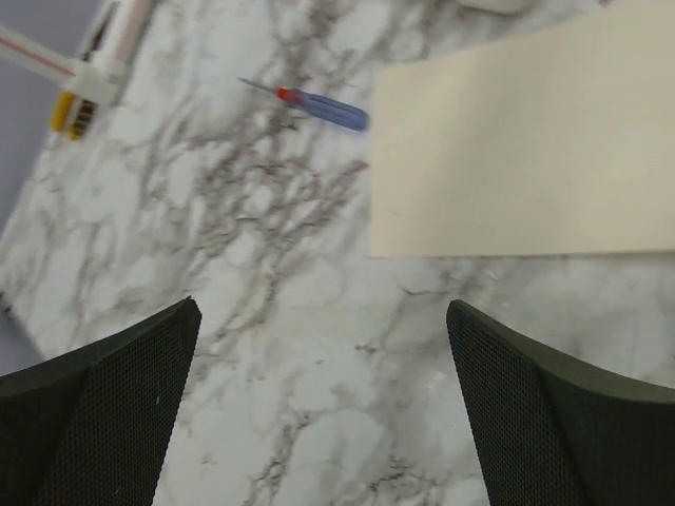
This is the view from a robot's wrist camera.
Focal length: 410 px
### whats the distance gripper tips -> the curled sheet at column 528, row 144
Roughly 182 millimeters.

